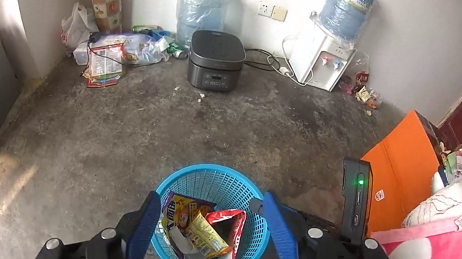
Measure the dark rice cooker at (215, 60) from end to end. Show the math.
Actual size ≈ 22.0 cm
Edges: (188, 57), (243, 64)
Size in pixels = sqrt((243 - 188)^2 + (64 - 57)^2) = 55 px
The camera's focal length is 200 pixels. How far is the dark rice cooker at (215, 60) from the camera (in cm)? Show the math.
Depth = focal length * actual size / size in pixels = 200 * 22.0 / 55 = 80.0 cm
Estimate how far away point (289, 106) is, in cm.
93.9
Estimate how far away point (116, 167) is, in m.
0.617
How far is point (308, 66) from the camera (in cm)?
99.8
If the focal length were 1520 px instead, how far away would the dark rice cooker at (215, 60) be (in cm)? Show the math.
Depth = focal length * actual size / size in pixels = 1520 * 22.0 / 55 = 608.0 cm
